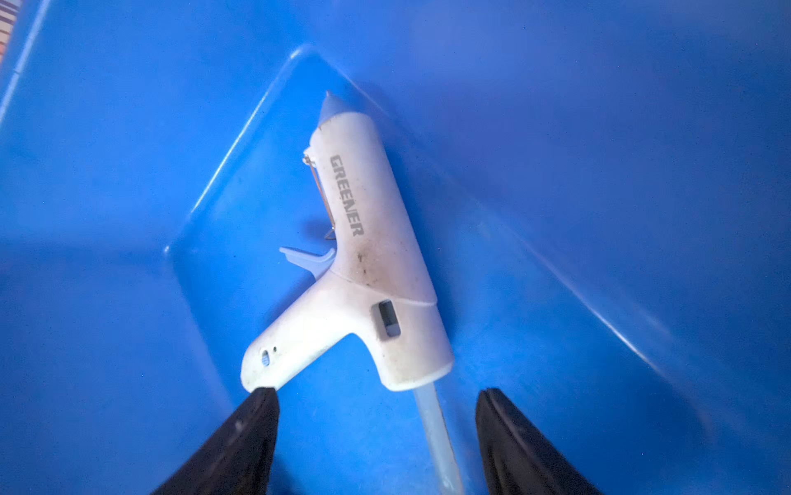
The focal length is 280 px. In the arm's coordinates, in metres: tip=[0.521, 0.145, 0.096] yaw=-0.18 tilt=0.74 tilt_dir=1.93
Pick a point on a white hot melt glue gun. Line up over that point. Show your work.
White hot melt glue gun: pixel (368, 256)
Spot straight below the gripper: (417, 375)
Gap right in the image ≈ -0.024 m
Gap up in the image ≈ 0.053 m
Image right, in the arm's axes = (cos(yaw), sin(yaw)) = (cos(-0.18), sin(-0.18)) = (0.984, -0.179)
Image up, in the arm's axes = (-sin(yaw), cos(yaw)) = (0.179, 0.984)
Move = gap right × image right + gap up × image up = -0.024 × (0.984, -0.179) + 0.053 × (0.179, 0.984) = (-0.014, 0.056) m
New position = tip + move = (0.521, 0.145) + (-0.014, 0.056) = (0.507, 0.201) m
Distance to move = √((-0.014)² + 0.056²) = 0.058 m
Lined up to begin with (within 0.02 m)? 0.058 ≥ 0.02, so no
